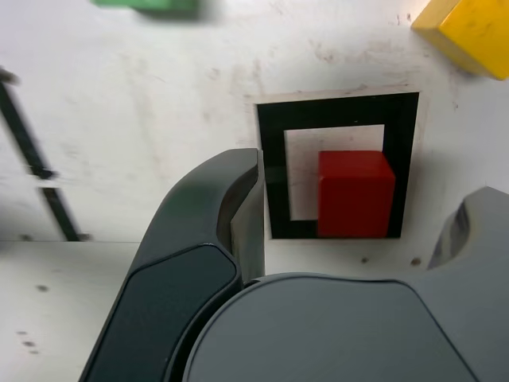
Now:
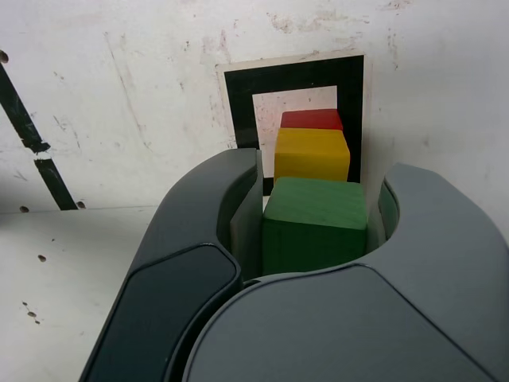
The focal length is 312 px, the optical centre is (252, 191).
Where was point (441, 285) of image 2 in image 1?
on the gripper
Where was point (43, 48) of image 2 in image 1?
[55, 70]
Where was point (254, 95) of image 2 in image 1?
[287, 131]
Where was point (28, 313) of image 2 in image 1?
[24, 342]
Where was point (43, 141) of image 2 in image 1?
[50, 168]
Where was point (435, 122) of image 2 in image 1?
[496, 169]
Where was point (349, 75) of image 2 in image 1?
[400, 113]
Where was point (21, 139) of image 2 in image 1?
[29, 166]
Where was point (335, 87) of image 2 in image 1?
[382, 126]
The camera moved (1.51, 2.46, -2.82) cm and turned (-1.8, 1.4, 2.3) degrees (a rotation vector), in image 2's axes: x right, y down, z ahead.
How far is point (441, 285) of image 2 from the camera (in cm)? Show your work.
In image 1: it moves with the camera, so can't triangulate
Depth by eye ≈ 6.0 cm
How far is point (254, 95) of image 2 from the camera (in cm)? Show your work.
In image 1: (287, 131)
Lens distortion: small
Corrected for the turn = (287, 131) rotated by (1.8, -1.4, -2.3) degrees = (277, 120)
Shift in y = 120 - 95 = 25 px
Pixels from centre = 120 - 191 = -71 px
Depth = (focal length · move down - pixels from centre · move ahead) / shift = (312 · 2.46 - (-71) · (-2.82)) / 25 = (767.52 - 200.22) / 25 = 567.3 / 25 = 22.7 cm
